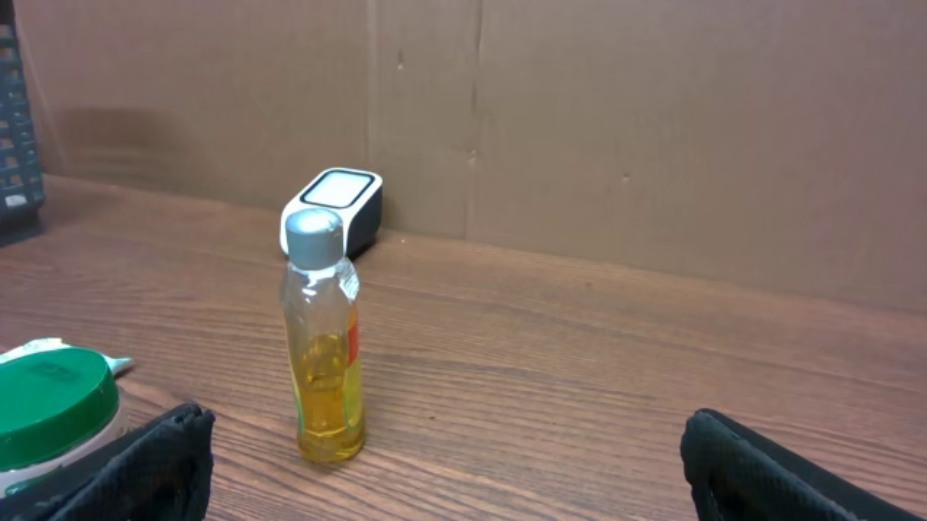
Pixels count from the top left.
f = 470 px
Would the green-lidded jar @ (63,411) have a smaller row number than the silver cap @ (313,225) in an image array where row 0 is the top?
No.
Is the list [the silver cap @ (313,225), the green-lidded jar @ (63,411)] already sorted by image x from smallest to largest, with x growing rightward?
No.
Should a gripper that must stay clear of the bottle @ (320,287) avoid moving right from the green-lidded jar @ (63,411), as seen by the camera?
Yes.
